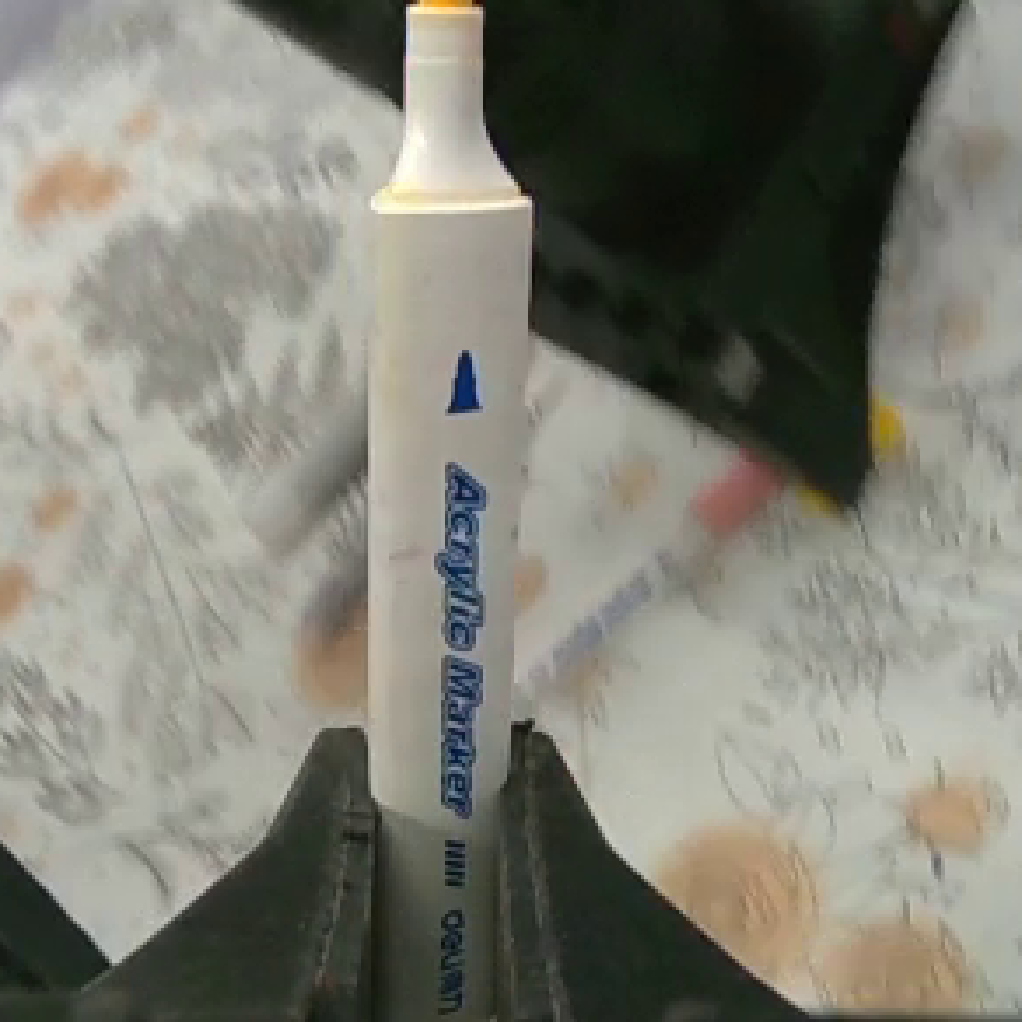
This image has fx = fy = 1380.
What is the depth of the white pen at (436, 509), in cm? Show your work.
Real size: about 1.2 cm
Edge pixels: (369, 508), (520, 511)
Size in pixels = sqrt((520 - 369)^2 + (511 - 508)^2) = 151 px
Distance from the camera = focal length * real size / size in pixels = 1380 * 1.2 / 151 = 11.0 cm
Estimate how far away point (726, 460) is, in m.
0.37
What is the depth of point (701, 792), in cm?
32.7
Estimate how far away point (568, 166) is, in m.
0.25
